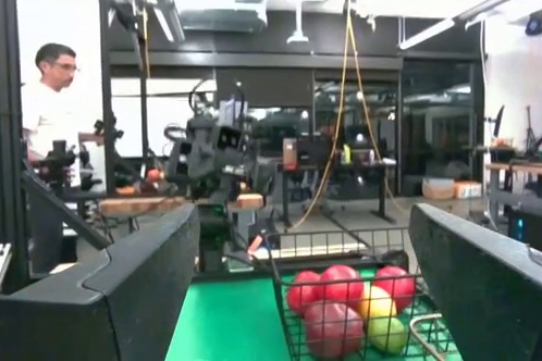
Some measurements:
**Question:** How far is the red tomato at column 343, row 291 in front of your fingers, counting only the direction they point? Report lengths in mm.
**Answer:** Roughly 304mm

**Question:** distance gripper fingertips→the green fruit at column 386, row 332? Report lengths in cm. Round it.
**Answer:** Roughly 43cm

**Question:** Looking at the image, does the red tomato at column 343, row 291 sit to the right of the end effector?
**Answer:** Yes

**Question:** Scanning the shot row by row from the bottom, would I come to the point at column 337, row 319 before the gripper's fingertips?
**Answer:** Yes

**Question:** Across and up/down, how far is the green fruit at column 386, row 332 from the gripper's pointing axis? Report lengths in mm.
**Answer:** Right: 128mm / down: 316mm

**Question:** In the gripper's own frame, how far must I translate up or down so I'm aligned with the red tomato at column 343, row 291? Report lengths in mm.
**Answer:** Down: 287mm

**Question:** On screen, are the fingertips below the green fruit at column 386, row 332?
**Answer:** No

